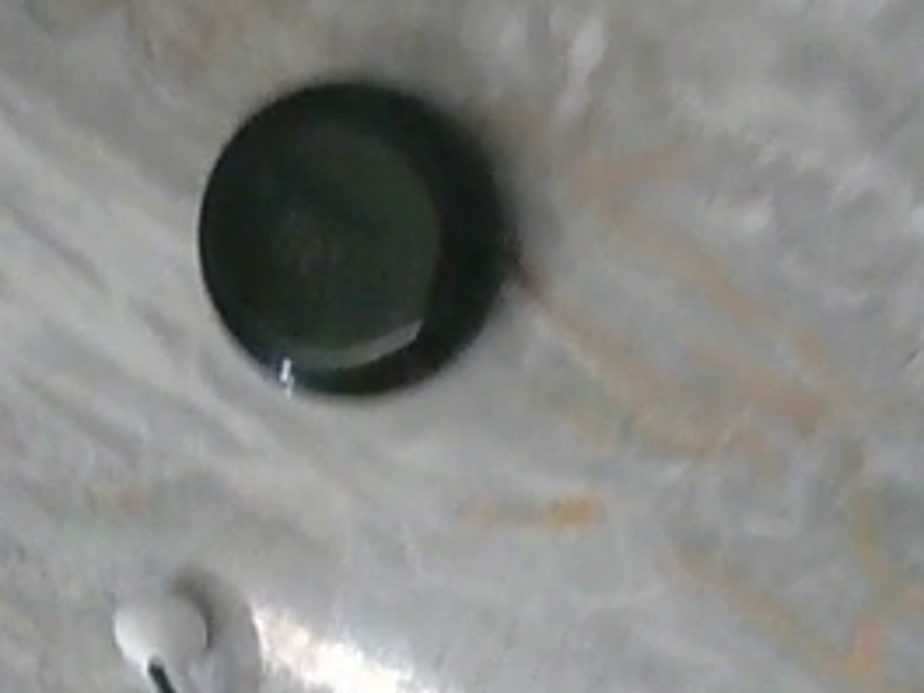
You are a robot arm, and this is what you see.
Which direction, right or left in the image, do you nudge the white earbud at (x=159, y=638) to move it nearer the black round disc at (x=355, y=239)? right
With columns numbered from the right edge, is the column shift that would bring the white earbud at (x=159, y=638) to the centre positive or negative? negative
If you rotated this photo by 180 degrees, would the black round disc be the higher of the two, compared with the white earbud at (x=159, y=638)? no
